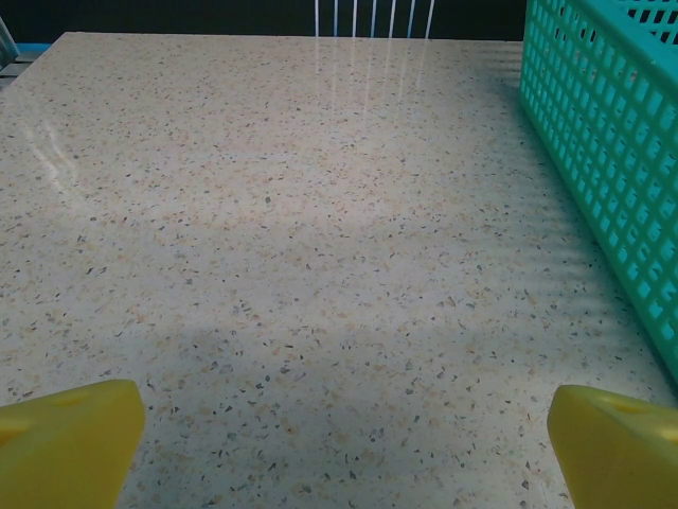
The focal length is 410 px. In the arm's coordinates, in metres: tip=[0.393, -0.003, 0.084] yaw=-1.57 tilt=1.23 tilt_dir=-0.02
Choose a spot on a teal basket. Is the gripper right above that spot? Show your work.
Teal basket: at (599, 80)
Spot straight below the gripper: (335, 490)
Offset right in the image ~ 0.122 m
Offset up in the image ~ 0.159 m
Image right, in the arm's axes = (cos(yaw), sin(yaw)) = (cos(-1.57), sin(-1.57)) = (0.001, -1.000)
Image up, in the arm's axes = (-sin(yaw), cos(yaw)) = (1.000, 0.001)
Move = offset right * image right + offset up * image up = 0.122 * (0.001, -1.000) + 0.159 * (1.000, 0.001) = (0.159, -0.122) m
Goal = tip + move = (0.393, -0.003) + (0.159, -0.122) = (0.552, -0.125) m
Length of the move = sqrt(0.159**2 + (-0.122)**2) = 0.200 m
Lined up (within 0.02 m)? 0.200 >= 0.02, so no
